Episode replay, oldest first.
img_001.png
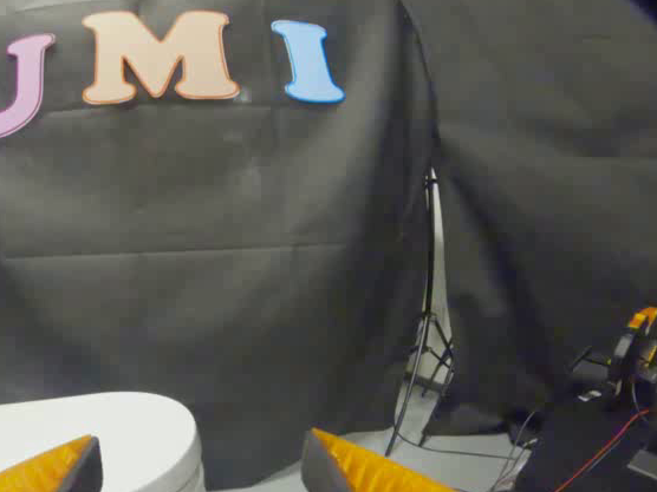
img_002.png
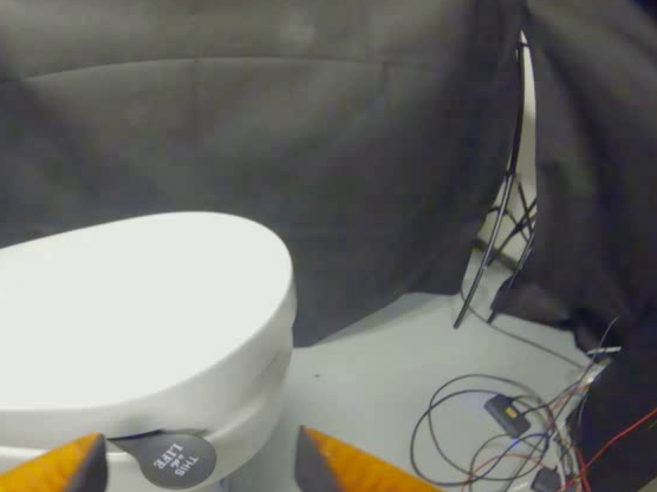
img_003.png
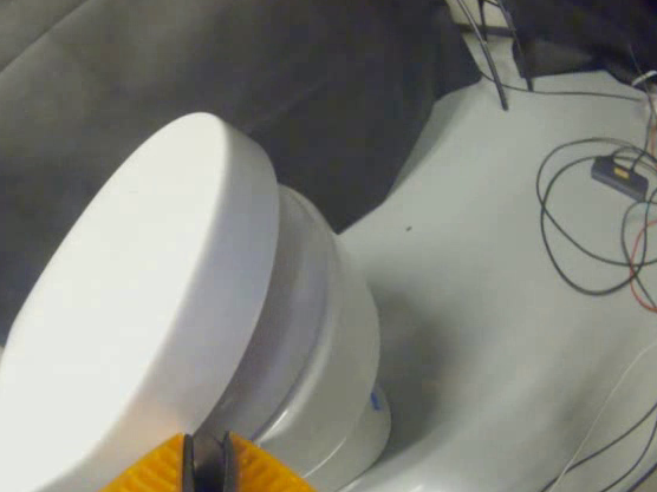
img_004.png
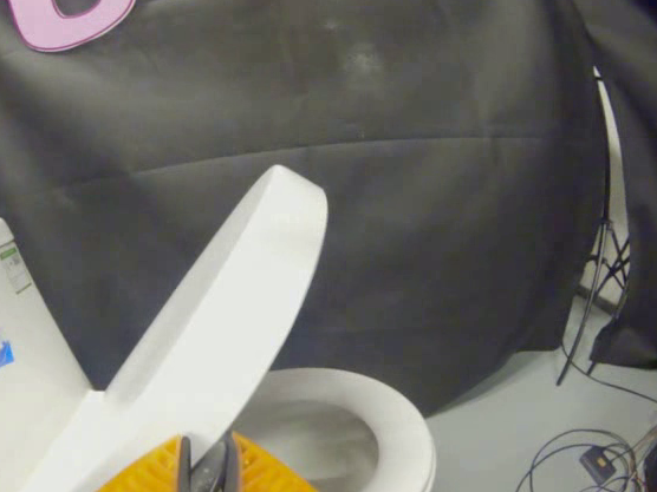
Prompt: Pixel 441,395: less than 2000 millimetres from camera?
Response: Yes.

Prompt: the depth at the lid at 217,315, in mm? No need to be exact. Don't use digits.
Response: One hundred thirty-eight millimetres.

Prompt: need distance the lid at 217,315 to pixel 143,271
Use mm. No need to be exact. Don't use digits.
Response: Seven hundred four millimetres.

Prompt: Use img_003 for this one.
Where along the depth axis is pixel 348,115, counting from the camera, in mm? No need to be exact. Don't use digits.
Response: Seven hundred ten millimetres.

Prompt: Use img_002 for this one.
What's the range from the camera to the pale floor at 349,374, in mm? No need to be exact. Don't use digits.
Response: Eight hundred twenty-four millimetres.

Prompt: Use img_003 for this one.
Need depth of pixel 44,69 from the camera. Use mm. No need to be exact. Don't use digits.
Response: Four hundred forty-six millimetres.

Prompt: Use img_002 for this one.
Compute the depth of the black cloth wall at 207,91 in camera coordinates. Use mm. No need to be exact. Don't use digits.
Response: Six hundred fifty-one millimetres.

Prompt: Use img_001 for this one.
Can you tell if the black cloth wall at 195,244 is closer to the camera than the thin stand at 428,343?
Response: Yes.

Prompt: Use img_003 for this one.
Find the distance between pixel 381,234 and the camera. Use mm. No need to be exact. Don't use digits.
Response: Seven hundred sixty-three millimetres.

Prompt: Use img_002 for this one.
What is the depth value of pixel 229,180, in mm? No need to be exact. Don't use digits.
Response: Seven hundred twenty-six millimetres.

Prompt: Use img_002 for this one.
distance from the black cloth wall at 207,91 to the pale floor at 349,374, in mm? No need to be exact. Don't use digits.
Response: Seven hundred twenty-nine millimetres.

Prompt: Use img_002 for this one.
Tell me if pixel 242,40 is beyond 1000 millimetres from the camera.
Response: No.

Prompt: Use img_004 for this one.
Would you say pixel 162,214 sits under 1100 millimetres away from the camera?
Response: Yes.

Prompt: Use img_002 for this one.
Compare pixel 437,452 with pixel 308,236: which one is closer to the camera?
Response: Pixel 437,452.

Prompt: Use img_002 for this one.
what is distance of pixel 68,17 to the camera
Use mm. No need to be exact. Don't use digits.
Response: Five hundred eleven millimetres.

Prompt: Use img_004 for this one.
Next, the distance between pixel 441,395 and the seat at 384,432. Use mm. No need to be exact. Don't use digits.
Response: Five hundred twenty-two millimetres.

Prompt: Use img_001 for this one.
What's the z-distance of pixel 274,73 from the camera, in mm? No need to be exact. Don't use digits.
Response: Nine hundred twenty-eight millimetres.

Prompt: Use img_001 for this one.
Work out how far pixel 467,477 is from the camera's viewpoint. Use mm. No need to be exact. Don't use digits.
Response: Eight hundred eighty-one millimetres.

